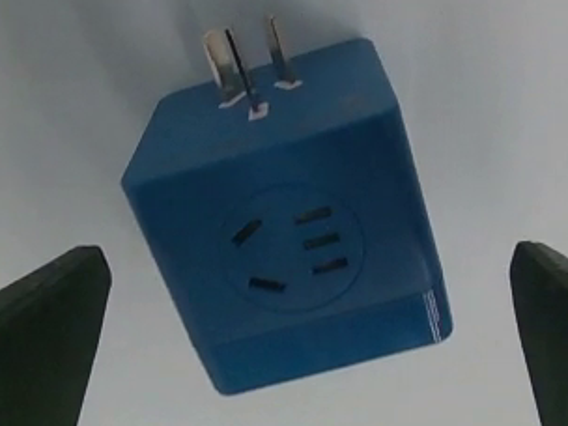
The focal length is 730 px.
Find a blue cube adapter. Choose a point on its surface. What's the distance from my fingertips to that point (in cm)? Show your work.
Where the fingertips would meet: pixel (305, 260), depth ≈ 14.9 cm
Blue cube adapter: pixel (273, 187), depth ≈ 14.9 cm
Forward = object depth - fingertip depth = 14.9 - 14.9 = 0.0 cm
Right of the fingertips ≈ -0.7 cm
Down from the fingertips ≈ -1.5 cm
Total distance = sqrt(forward^2 + right^2 + down^2) = sqrt(0.0^2 + (-0.7)^2 + (-1.5)^2) = 1.7 cm
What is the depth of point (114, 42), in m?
0.189
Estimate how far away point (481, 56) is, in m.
0.196
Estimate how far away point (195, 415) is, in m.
0.243
